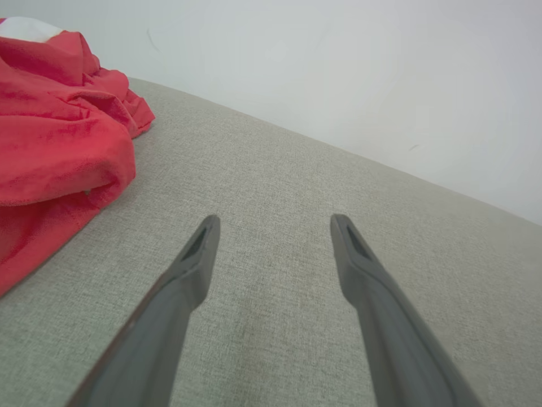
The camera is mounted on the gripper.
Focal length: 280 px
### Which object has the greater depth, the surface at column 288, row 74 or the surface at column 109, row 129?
The surface at column 288, row 74

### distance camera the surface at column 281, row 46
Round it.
0.55 m

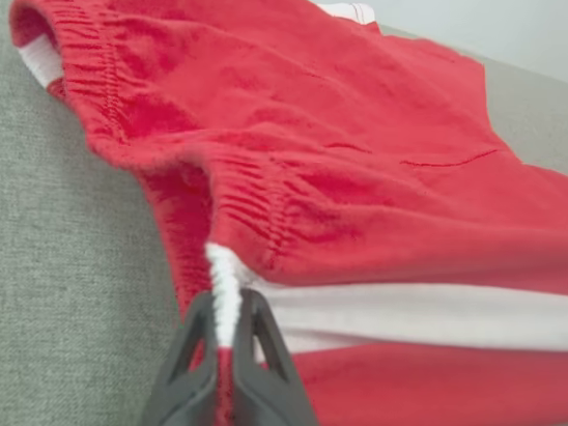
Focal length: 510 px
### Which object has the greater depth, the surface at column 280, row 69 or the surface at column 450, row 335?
The surface at column 280, row 69

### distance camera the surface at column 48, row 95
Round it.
0.21 m

